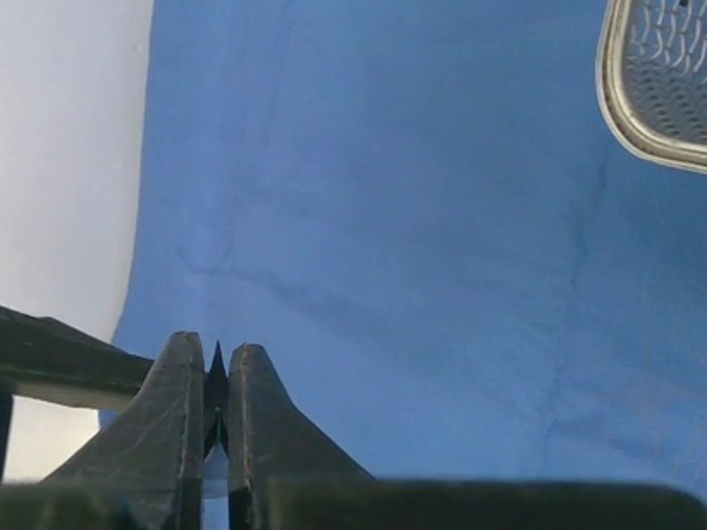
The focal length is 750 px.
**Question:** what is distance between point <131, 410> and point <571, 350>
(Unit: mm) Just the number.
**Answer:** 223

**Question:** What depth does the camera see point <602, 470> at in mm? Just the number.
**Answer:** 282

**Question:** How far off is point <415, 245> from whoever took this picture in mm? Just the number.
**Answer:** 371

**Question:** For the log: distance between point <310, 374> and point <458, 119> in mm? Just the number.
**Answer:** 186

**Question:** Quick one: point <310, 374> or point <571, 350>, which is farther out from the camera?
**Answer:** point <310, 374>

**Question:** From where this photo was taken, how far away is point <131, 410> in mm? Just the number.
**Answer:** 100

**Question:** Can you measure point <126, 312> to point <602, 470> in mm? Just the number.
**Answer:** 612

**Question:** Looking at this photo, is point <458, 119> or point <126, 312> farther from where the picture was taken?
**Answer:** point <126, 312>

